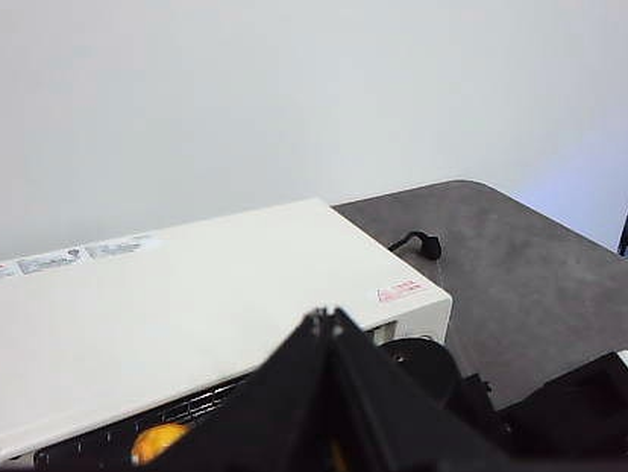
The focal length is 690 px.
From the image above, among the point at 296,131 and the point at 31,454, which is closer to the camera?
the point at 31,454

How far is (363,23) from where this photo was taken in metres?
1.009

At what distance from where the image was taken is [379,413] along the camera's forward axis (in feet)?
0.295

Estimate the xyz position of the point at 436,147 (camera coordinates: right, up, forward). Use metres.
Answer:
(0.220, 0.159, 1.227)

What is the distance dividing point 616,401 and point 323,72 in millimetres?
751

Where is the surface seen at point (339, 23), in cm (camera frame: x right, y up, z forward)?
(3.6, 30.9, 98.5)

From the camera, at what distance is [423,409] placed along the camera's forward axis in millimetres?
92

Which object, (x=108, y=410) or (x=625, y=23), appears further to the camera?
(x=625, y=23)

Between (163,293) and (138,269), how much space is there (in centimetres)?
4.0

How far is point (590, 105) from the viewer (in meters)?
1.431

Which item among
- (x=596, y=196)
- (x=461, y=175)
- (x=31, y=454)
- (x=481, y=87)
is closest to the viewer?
(x=31, y=454)

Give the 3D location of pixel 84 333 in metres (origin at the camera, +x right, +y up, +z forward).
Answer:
(-0.155, -0.065, 0.476)

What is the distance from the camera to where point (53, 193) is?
872 mm

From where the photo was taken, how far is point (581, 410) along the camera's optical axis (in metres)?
0.353

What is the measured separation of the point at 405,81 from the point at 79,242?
56.1 cm

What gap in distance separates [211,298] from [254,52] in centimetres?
50.2

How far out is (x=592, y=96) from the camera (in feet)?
4.658

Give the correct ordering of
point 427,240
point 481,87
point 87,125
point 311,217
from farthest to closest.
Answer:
point 481,87 > point 427,240 > point 87,125 > point 311,217

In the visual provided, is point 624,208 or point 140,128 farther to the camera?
point 624,208

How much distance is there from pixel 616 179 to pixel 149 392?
1.474 metres

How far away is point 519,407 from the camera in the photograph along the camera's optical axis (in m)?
0.374

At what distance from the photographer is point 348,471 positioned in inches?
4.10

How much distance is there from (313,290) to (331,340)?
0.439 meters
